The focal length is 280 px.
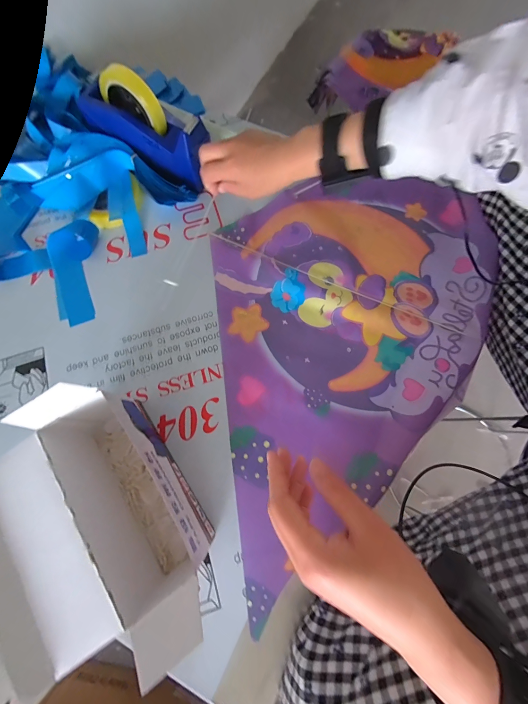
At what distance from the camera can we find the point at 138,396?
0.416 meters

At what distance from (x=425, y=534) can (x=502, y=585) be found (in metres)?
0.085

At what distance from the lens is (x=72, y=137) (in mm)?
475

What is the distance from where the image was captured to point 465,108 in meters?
0.242

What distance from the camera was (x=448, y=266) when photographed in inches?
18.20

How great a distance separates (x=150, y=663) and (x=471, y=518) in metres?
0.357

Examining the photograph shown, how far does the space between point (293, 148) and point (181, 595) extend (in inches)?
18.95

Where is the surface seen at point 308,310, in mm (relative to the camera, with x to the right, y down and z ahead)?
(69, -65, 444)

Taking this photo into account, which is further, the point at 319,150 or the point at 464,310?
the point at 464,310

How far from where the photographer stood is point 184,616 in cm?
24.7

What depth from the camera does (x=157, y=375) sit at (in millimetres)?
425

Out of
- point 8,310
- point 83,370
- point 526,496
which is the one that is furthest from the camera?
point 8,310

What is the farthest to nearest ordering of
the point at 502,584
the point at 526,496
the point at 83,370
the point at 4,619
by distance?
the point at 83,370
the point at 526,496
the point at 502,584
the point at 4,619

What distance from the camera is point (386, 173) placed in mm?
308

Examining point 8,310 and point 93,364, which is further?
point 8,310

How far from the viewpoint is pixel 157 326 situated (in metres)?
0.447

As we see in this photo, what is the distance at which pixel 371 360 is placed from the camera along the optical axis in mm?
422

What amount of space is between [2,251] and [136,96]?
1.099ft

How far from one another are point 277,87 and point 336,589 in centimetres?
189.6

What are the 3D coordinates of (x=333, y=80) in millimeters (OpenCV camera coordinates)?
(155, -606, 636)

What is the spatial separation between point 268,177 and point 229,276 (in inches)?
6.08

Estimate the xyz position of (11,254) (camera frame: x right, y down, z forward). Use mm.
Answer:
(-429, -166, 484)

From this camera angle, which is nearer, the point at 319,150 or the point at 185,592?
the point at 185,592
